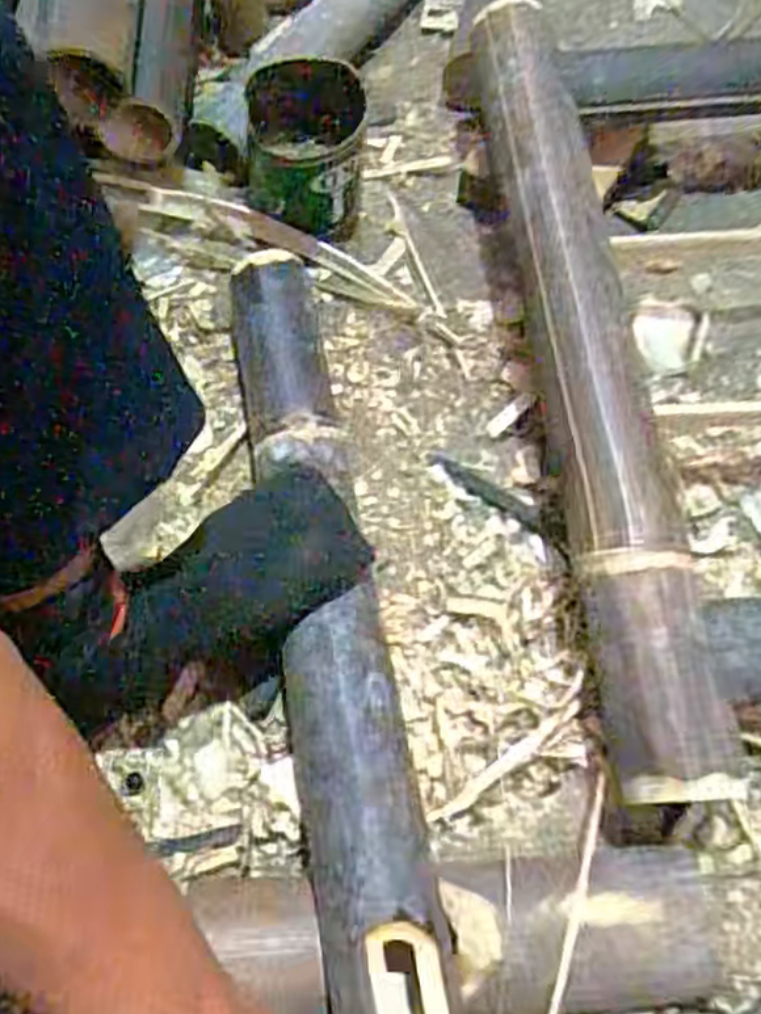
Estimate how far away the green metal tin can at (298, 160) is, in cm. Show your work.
Opposite edges: (319, 57), (319, 239)
Actual span ≈ 15.8 cm
Apparent span = 239 - 57 = 182 px
Focal length ≈ 890 px
Depth = focal length * actual span / apparent span = 890 * 15.8 / 182 = 77.3 cm
